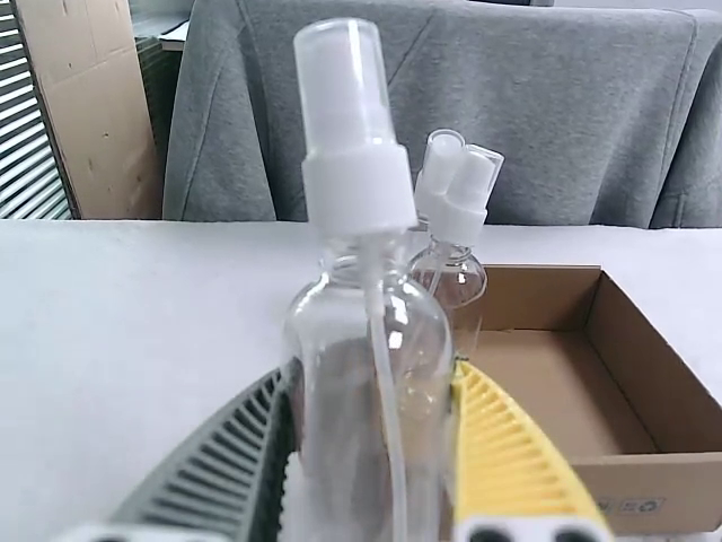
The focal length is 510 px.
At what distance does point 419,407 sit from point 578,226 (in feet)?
1.698

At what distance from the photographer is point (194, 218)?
561 mm

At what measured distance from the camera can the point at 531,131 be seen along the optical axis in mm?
520

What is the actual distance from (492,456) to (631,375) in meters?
0.291

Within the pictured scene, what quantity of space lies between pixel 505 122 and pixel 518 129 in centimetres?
1.5

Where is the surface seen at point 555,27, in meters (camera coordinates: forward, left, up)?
(0.474, -0.179, 0.229)

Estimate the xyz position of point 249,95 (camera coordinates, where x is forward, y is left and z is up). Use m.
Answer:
(0.514, 0.113, 0.181)

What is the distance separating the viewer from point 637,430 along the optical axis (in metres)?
0.320

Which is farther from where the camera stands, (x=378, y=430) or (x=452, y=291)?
(x=452, y=291)

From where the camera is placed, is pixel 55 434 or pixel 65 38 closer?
pixel 55 434

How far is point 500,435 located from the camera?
0.097 metres

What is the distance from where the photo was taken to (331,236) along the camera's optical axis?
0.104 metres

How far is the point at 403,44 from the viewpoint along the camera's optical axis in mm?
472

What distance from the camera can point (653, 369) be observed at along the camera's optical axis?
1.039 ft

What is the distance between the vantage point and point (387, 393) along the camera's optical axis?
0.109 m

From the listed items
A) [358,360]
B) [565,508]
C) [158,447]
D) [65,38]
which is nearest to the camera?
[565,508]

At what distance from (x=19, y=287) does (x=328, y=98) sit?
37.6cm
